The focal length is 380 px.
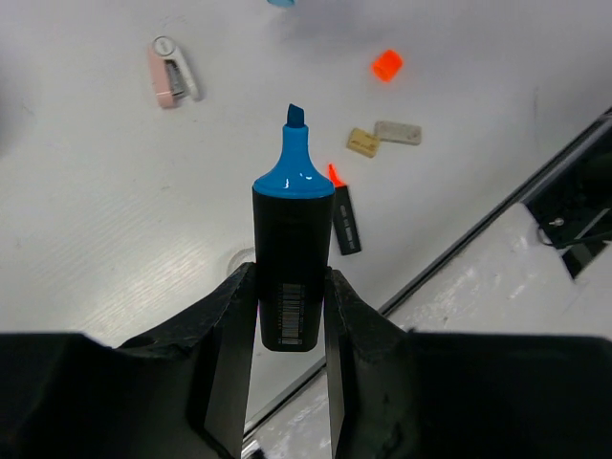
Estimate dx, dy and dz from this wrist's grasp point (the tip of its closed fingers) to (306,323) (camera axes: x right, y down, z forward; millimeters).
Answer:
(6, 20, 0)

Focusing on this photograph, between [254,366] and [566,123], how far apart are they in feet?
1.629

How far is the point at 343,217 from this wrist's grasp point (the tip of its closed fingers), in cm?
26.0

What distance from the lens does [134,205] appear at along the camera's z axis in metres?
0.373

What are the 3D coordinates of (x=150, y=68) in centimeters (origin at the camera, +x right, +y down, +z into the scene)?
(-15.4, -16.3, 36.9)

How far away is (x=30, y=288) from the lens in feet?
1.140

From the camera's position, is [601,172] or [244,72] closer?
[244,72]

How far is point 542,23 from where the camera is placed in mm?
499

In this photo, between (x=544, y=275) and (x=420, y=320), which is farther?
(x=544, y=275)

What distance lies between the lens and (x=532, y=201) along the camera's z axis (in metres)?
0.456

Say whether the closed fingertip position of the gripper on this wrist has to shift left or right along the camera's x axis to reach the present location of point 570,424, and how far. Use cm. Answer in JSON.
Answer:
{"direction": "right", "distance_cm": 2.7}

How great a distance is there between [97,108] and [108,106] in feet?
0.036

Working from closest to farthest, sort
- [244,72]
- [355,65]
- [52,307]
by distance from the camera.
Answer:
1. [52,307]
2. [244,72]
3. [355,65]

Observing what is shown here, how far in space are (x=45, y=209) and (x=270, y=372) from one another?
27.1 cm

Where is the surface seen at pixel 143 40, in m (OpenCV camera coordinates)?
(-0.171, -0.203, 0.392)

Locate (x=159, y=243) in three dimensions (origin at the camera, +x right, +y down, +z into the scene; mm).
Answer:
(-147, 10, 374)

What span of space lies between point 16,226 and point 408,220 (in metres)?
0.399

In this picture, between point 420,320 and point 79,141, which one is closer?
point 79,141

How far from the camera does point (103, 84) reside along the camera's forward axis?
37.9 centimetres

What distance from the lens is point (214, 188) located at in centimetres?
39.1

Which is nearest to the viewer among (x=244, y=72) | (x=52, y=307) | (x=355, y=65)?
(x=52, y=307)

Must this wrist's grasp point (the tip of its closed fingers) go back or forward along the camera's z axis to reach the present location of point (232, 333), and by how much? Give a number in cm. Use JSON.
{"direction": "back", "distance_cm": 5.9}

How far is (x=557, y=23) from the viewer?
1.652 feet

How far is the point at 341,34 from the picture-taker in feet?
1.437

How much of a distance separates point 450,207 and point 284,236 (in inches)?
14.34

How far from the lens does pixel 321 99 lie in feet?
1.394

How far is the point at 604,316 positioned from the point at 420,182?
0.299 meters
